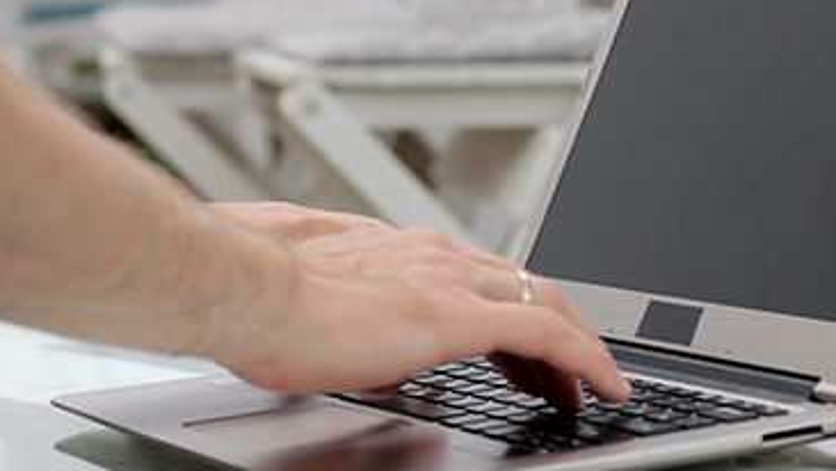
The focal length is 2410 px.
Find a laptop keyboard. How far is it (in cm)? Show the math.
Location: (551, 424)
Endpoints: (336, 396), (780, 414)
Apparent span = sqrt((780 - 336)**2 + (414 - 396)**2) = 444 px
Real span ~ 17.3 cm
Distance = focal length * real span / apparent span = 2410 * 17.3 / 444 = 93.9 cm
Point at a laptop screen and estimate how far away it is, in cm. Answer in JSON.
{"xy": [775, 115], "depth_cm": 105.6}
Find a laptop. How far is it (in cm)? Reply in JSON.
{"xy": [706, 200], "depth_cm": 106.5}
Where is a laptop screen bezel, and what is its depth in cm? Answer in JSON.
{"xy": [789, 334], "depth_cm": 100.7}
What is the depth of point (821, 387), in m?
0.974
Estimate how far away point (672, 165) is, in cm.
108.8
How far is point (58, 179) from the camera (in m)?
0.795
